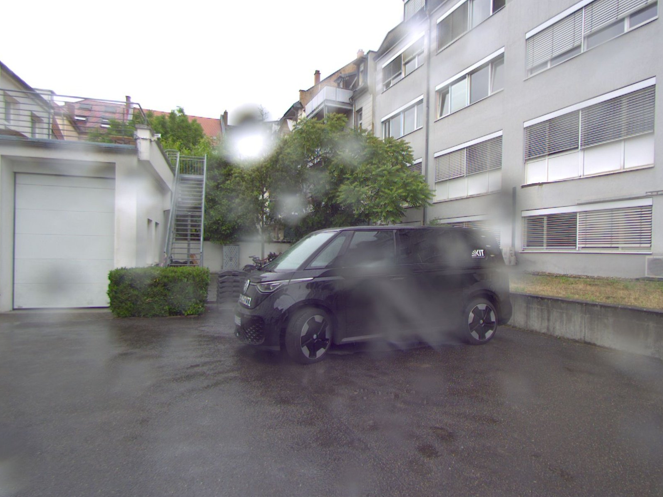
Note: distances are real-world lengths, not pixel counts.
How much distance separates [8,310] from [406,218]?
16.8 meters

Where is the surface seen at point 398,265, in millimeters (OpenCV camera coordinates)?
(1003, 240, 6140)

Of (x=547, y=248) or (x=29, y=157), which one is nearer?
(x=29, y=157)

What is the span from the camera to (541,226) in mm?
14023

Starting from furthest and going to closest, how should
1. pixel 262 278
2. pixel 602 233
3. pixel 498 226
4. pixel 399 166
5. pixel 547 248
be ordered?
pixel 399 166, pixel 498 226, pixel 547 248, pixel 602 233, pixel 262 278

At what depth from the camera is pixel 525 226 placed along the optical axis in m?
15.8

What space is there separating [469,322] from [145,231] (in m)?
10.8

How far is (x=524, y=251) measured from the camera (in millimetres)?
14541

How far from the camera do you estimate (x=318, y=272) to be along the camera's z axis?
5.71 m

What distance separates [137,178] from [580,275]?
1249 cm

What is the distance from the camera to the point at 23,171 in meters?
10.5

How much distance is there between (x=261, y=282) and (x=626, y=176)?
11.0 meters

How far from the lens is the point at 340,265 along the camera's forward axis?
588 centimetres

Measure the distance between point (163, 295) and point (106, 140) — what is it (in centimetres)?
444

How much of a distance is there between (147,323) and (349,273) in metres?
5.09

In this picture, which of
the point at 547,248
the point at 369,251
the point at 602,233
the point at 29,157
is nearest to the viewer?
the point at 369,251

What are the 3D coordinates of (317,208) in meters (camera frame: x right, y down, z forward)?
(-0.74, -1.98, 21.34)

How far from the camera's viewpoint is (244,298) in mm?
6004

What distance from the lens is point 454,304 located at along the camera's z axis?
644cm

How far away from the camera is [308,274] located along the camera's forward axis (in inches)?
224

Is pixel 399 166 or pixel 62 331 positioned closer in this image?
pixel 62 331

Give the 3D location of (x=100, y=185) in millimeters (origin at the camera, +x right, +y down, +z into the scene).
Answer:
(-6146, -1605, 10924)
